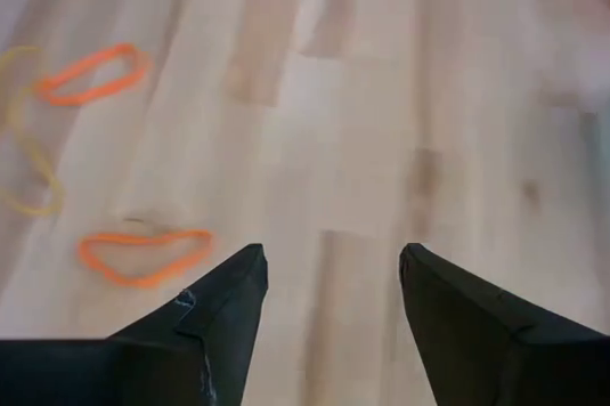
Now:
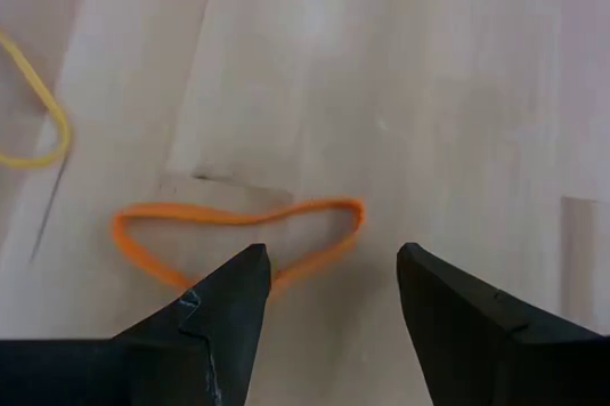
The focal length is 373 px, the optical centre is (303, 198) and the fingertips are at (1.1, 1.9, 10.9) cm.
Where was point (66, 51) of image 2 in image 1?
[64, 145]
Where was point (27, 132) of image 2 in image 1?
[38, 195]
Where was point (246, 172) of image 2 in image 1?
[154, 217]
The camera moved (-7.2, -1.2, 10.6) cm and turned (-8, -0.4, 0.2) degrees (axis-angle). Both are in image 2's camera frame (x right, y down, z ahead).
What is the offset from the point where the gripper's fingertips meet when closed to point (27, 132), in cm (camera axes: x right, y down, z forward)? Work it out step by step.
Match in image 1: (38, 195)
Lens distortion: small, but the point shifts too little to triangulate reliably
Depth ≈ 12.6 cm
Right of the camera ≈ -9.5 cm
Down from the camera ≈ -2.2 cm
From the fingertips = (right, down, depth) - fingertips = (-9.5, -2.2, 12.6) - (1.1, 1.9, 10.9) = (-10.6, -4.1, 1.7) cm
Would the fingertips close on that exact spot? no
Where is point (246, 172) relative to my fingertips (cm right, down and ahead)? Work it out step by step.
Match in image 1: (154, 217)
Lens distortion: small
With the camera's turn undone = (154, 217) rotated by (8, 0.4, -0.2) degrees = (157, 165)
Shift in x = 157 - 246 = -89 px
Pixels from centre = 157 - 303 = -146 px
Depth = (focal length · move right - pixels from centre · move ahead) / shift = (373 · (-7.2) - (-146) · 10.6) / (-89) = (-2685.6 - (-1547.6)) / (-89) = -1138 / (-89) = 12.8 cm
Right of the camera = (x - centre x) · depth / focal length = (246 - 303) · 12.8 / 373 = -2.0 cm
Down from the camera = (y - centre y) · depth / focal length = (172 - 198) · 12.8 / 373 = -0.9 cm
From the fingertips = (right, down, depth) - fingertips = (-2.0, -0.9, 12.8) - (1.1, 1.9, 10.9) = (-3.1, -2.8, 1.9) cm
Would the fingertips close on that exact spot? no
